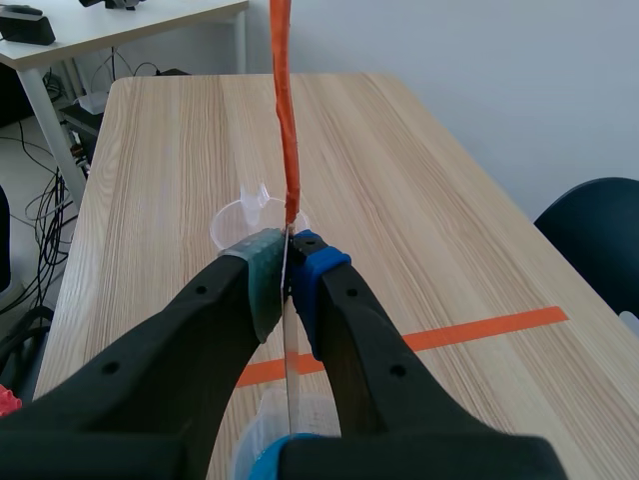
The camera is 0.345 m above the work surface.
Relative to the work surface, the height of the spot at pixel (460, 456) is 0.298 m.
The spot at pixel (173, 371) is 0.276 m above the work surface.
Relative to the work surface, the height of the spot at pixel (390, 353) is 0.282 m.
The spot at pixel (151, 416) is 0.276 m above the work surface.
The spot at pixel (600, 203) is 0.032 m above the work surface.
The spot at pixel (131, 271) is 0.000 m above the work surface.
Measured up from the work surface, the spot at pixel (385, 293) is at 0.000 m.
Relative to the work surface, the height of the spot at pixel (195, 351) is 0.272 m.
